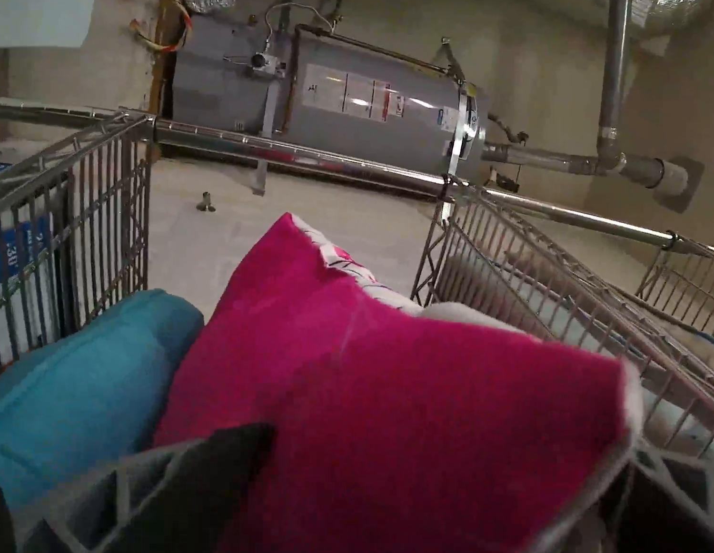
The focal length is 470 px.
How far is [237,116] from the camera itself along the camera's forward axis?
1974 millimetres

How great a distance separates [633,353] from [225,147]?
1.385 feet

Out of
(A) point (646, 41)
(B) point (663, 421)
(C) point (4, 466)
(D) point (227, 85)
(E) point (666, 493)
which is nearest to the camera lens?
(E) point (666, 493)

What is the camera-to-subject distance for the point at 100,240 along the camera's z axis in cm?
39.6

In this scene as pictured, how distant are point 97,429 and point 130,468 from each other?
134 millimetres

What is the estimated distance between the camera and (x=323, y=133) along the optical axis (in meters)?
2.088

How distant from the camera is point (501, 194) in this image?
21.99 inches

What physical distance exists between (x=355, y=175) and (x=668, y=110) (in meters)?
2.677

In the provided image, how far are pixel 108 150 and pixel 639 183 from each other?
101.31 inches

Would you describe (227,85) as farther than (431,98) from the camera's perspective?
No

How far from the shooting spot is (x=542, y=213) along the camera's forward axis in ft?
1.879

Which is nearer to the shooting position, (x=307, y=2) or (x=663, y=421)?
(x=663, y=421)

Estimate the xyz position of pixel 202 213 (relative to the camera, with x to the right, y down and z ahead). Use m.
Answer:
(-0.567, -0.233, 1.741)

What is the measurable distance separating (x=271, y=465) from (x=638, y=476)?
79 millimetres

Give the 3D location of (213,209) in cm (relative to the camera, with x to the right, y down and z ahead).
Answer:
(-54.4, -25.8, 179.1)

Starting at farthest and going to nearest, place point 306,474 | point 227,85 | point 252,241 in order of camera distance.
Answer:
point 227,85 → point 252,241 → point 306,474

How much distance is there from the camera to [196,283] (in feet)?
4.166

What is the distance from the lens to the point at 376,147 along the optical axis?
215.7cm

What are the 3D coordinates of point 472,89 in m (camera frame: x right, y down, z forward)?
(0.561, -0.940, 2.257)

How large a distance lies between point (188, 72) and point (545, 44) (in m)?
1.920

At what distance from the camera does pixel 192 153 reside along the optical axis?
85.58 inches

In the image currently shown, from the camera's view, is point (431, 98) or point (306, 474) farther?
point (431, 98)

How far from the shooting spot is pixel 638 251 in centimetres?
245.6
